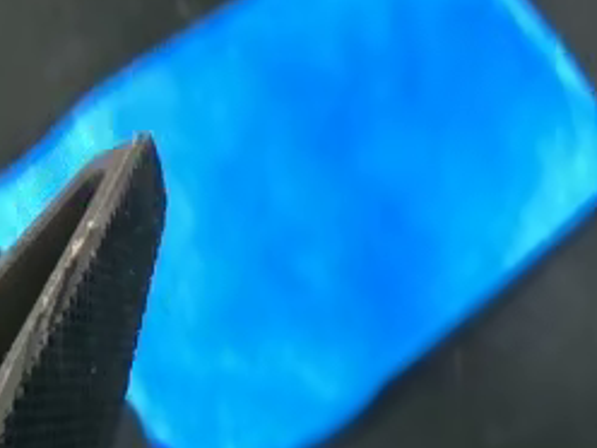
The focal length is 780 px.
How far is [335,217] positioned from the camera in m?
0.22

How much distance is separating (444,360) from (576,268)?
55 mm

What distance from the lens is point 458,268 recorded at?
0.23 metres

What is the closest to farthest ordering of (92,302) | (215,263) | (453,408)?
(92,302) < (215,263) < (453,408)

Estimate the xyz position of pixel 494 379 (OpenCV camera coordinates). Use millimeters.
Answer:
(65, 51, 255)

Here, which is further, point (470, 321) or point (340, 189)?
point (470, 321)

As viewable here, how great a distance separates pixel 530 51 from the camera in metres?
0.23

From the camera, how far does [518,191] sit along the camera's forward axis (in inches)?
9.05

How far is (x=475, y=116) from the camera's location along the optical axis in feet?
0.74

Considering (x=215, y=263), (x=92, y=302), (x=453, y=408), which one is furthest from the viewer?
(x=453, y=408)

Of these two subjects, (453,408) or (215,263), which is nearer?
(215,263)

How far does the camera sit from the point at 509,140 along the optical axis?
22.7 centimetres

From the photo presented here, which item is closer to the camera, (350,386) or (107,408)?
(107,408)

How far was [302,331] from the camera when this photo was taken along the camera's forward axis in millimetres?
224

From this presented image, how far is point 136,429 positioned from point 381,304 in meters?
0.09

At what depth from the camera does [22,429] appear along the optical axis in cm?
8.2

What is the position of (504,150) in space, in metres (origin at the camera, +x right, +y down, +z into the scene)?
(0.062, -0.022, 0.228)

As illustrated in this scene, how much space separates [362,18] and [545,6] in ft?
0.27

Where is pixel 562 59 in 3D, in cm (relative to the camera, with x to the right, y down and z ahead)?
(8.6, -5.3, 24.2)

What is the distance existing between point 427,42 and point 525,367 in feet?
0.37

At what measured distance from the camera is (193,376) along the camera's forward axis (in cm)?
22.5

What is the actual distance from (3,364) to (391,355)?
0.15 meters

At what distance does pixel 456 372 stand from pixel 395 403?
0.02 m
